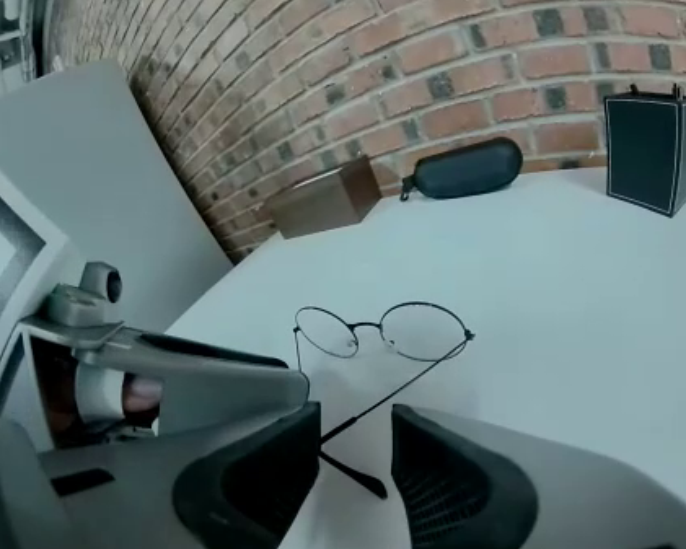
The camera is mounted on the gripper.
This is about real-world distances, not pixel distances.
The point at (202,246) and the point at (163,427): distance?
0.796 meters

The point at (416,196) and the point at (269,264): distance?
0.301 meters

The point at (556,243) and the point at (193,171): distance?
0.949 meters

